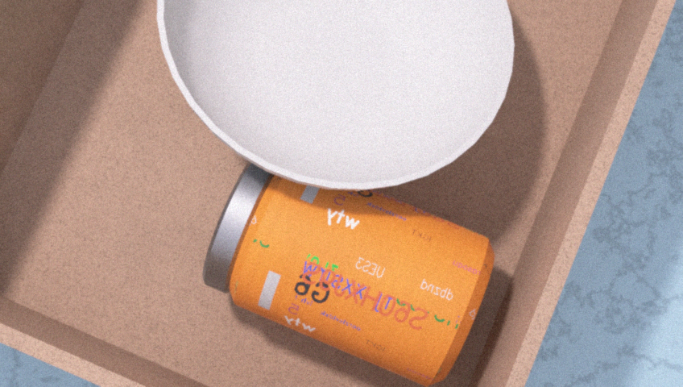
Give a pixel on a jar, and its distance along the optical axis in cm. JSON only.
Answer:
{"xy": [351, 271], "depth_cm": 48.7}

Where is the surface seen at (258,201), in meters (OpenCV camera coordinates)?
(-0.040, 0.004, 0.498)

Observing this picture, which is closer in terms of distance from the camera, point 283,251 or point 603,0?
point 283,251

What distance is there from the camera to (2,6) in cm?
49.3

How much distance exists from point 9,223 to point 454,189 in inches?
9.82

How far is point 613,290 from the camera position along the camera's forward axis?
1.871 feet

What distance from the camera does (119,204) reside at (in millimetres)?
575

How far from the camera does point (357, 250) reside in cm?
48.9

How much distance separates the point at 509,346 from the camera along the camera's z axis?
0.48 meters

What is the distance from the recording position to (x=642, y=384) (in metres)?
0.56

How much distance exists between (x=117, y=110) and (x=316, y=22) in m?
0.12

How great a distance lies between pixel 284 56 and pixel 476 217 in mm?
139

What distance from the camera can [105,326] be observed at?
56.5 centimetres

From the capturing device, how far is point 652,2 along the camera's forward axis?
480mm

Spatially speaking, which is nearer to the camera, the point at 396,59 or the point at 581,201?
the point at 581,201

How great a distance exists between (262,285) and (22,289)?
156 mm

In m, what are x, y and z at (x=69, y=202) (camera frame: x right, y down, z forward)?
(-0.152, 0.005, 0.575)

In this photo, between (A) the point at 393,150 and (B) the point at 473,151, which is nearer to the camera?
(A) the point at 393,150
